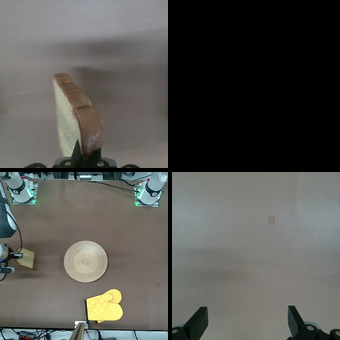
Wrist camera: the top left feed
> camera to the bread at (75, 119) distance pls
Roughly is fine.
It's about 6 inches away.
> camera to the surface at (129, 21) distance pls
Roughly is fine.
It's about 13 inches away.
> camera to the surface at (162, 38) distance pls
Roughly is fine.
It's about 13 inches away.
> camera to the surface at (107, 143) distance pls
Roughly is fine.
It's about 16 inches away.
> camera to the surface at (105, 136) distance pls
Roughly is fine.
It's about 16 inches away.
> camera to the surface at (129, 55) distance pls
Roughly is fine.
It's about 14 inches away.
